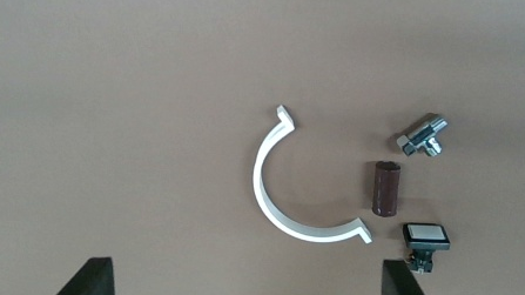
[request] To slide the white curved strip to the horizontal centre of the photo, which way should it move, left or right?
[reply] left
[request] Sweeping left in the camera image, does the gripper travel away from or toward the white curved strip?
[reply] away from
